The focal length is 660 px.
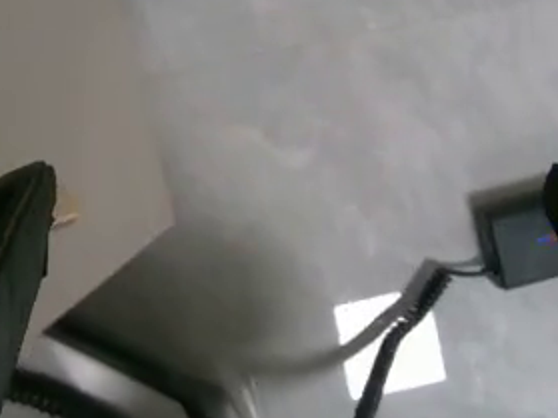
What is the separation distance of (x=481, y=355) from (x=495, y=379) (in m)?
0.036

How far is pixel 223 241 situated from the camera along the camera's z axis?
763 millimetres

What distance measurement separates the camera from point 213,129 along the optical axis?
75.2 centimetres

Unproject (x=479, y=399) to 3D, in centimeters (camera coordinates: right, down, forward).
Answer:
(24.0, 22.8, 80.0)

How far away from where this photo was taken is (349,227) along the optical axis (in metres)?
0.766

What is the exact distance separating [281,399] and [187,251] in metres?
0.210

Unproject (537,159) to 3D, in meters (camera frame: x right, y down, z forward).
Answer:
(0.299, -0.059, 0.771)

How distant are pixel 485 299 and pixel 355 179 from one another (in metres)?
0.209

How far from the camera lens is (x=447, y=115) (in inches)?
29.99

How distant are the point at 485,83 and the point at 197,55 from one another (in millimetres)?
333

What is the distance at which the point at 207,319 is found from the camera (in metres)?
0.771

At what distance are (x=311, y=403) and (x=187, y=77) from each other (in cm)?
41.2

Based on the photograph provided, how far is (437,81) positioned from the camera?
2.487 ft

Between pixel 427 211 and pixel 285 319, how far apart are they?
0.683 feet

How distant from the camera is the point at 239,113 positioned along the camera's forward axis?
2.465 ft

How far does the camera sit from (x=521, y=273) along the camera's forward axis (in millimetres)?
747

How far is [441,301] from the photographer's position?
779 mm

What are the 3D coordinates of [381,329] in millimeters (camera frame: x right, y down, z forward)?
(119, 140, 779)
